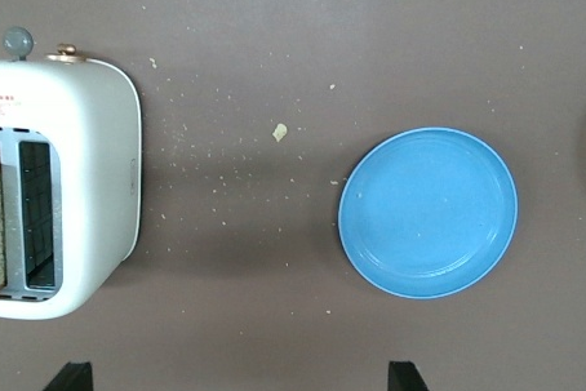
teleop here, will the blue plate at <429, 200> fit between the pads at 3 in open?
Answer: Nope
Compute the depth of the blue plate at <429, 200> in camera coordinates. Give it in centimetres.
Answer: 56.5 cm, roughly.
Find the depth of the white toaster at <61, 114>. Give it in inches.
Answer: Depth: 15.5 in.
